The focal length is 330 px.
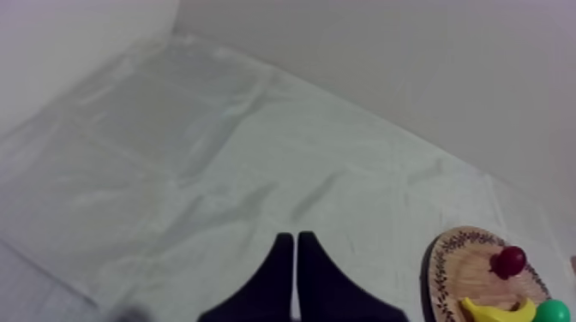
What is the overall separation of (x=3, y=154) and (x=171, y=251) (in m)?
0.260

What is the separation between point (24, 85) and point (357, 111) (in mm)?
589

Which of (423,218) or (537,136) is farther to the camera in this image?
(537,136)

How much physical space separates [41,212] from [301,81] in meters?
0.532

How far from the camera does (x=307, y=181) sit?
0.444 meters

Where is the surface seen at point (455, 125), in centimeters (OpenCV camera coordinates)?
(36.1, -8.3, 64.6)

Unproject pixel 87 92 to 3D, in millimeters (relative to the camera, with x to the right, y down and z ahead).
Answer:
(-309, -111, 434)

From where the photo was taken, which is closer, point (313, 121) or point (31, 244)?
point (31, 244)

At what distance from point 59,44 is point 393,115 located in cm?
63.0

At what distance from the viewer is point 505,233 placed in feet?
1.717

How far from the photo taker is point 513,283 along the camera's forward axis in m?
0.405

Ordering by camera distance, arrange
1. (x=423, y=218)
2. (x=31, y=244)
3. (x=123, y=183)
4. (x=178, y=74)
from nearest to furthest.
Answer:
(x=31, y=244)
(x=123, y=183)
(x=423, y=218)
(x=178, y=74)

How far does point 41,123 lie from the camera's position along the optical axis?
1.177ft

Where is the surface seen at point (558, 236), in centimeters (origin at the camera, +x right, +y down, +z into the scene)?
(66.6, 18.0, 59.9)

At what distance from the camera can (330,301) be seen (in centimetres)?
7.1

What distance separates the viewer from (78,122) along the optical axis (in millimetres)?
387

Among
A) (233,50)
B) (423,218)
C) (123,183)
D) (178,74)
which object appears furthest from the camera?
(233,50)

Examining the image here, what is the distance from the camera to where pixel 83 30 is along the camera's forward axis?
16.14 inches

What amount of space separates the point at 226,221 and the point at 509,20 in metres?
0.644

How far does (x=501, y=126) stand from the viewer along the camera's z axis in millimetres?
622

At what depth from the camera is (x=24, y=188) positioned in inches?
11.13

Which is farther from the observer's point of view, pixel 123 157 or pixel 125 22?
pixel 125 22

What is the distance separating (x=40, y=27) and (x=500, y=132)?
86.9 cm
